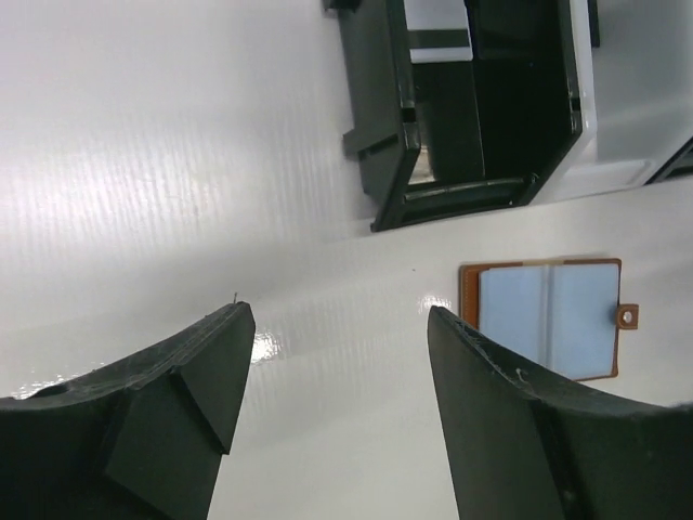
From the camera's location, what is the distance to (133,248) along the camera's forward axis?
23.1cm

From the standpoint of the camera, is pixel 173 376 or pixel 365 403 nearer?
pixel 173 376

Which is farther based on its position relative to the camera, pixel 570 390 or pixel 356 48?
pixel 356 48

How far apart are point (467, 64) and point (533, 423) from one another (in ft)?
0.946

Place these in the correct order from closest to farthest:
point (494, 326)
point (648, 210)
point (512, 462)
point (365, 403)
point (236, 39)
point (512, 462), point (236, 39), point (365, 403), point (494, 326), point (648, 210)

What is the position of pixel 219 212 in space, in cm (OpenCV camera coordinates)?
(-7.7, -3.0, 24.6)

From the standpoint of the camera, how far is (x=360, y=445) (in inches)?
11.51

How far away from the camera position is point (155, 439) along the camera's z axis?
80mm

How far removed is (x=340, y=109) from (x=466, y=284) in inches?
5.93

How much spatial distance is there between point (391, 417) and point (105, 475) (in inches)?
10.09

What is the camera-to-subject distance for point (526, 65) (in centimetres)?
26.3

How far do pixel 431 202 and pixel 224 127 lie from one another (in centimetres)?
12.8

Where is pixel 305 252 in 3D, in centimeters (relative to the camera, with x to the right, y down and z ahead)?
(-2.9, -0.7, 26.8)

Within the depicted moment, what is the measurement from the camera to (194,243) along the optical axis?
0.797 feet

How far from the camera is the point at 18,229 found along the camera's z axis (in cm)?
21.1

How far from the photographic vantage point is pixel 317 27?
260 mm

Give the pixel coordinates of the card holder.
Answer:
(546, 316)

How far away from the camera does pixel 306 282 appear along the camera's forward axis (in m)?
0.270
